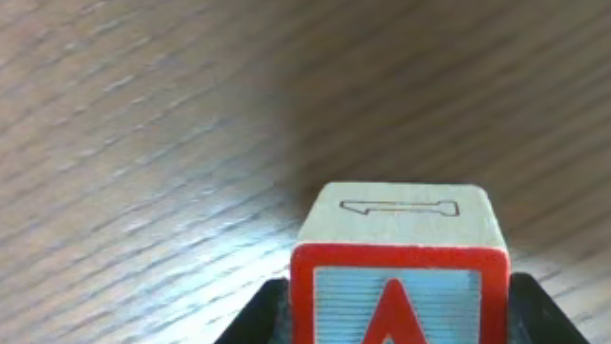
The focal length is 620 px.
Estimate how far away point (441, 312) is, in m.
0.083
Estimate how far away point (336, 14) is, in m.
0.108
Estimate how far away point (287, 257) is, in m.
0.114
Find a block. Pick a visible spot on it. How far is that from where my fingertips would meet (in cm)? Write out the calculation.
Where the fingertips would meet: at (387, 326), depth ≈ 9.5 cm
Block: at (401, 253), depth ≈ 8.2 cm
Forward = object depth − fingertip depth = 8.2 − 9.5 = -1.3 cm
Right of the fingertips ≈ 0.2 cm
Down from the fingertips ≈ -1.4 cm
Distance = √(forward² + right² + down²) = √((-1.3)² + 0.2² + (-1.4)²) = 1.9 cm
